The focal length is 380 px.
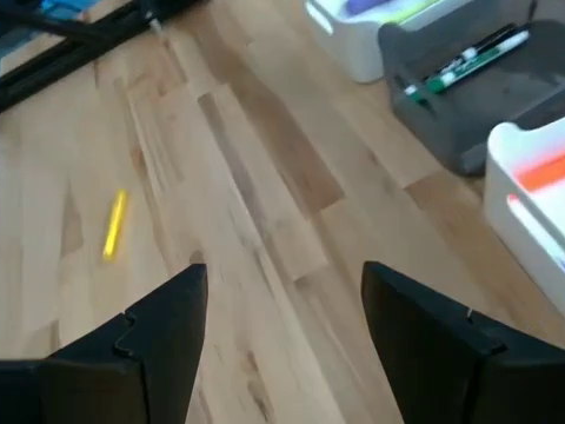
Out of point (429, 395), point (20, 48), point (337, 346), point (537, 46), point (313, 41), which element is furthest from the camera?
point (20, 48)

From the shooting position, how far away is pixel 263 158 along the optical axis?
1.324 feet

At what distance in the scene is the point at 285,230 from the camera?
0.354 meters

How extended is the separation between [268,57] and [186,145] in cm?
15.8

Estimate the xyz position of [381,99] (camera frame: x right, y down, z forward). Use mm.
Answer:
(102, -116, 401)

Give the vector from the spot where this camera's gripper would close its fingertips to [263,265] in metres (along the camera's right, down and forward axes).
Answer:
(-0.020, 0.029, 0.232)

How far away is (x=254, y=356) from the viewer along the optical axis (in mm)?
304

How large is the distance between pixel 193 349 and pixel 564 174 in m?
0.325

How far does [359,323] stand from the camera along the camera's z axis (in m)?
0.298

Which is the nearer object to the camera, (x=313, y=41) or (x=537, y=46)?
(x=537, y=46)

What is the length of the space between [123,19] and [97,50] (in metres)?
0.066

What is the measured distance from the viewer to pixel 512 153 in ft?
0.923

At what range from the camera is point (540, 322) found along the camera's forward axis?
0.884ft

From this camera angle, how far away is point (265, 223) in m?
0.363

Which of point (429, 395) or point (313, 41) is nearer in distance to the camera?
point (429, 395)

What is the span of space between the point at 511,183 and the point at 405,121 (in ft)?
0.482

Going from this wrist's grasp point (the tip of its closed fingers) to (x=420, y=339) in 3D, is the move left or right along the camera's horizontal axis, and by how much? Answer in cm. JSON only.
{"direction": "right", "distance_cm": 2.5}

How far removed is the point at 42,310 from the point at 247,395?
0.243 metres

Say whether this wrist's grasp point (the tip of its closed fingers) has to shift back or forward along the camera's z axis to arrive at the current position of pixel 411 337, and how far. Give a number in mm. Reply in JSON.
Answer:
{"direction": "back", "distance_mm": 28}

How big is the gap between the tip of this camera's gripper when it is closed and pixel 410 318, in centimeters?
3.8

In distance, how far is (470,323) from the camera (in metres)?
0.072

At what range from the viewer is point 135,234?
0.396m

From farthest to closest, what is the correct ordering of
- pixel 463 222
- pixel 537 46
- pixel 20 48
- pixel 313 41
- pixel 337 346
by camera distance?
pixel 20 48, pixel 313 41, pixel 537 46, pixel 463 222, pixel 337 346

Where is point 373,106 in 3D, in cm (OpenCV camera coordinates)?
(9.3, -10.8, 39.9)

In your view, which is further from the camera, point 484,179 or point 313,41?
point 313,41

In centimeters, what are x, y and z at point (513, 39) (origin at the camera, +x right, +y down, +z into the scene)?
(21.8, -16.4, 37.6)

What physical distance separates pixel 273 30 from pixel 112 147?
264 mm
